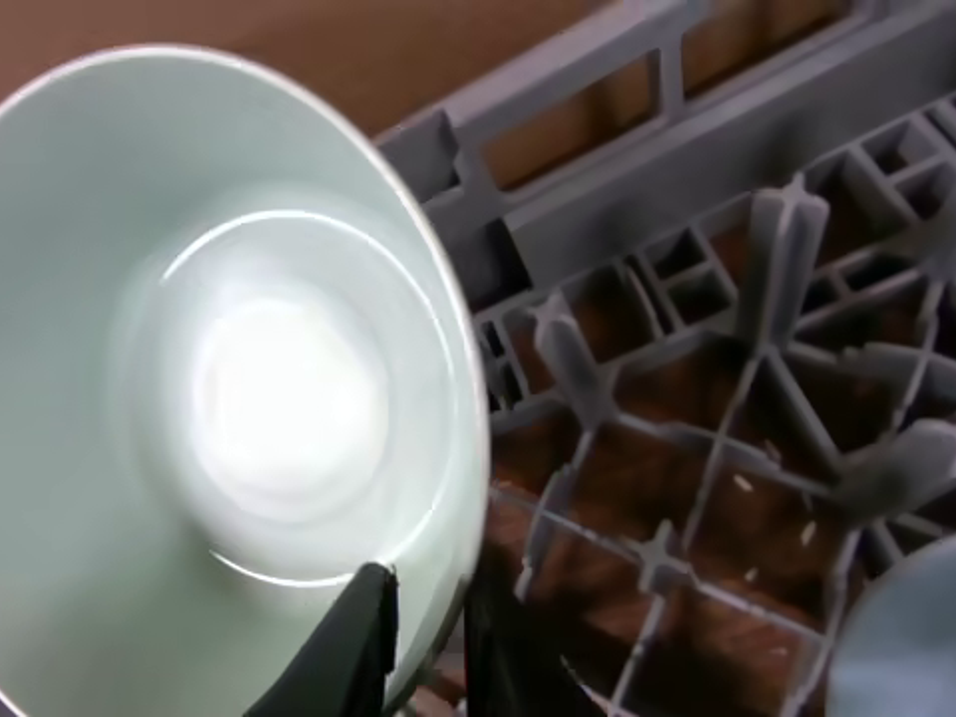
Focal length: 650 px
Aligning the claw with the pale teal bowl seen at (156, 339) in the end effector's frame takes 61 millimeters to the left and 14 millimeters up.
Measured from the camera, the pale teal bowl seen at (156, 339) is 146 millimeters away.
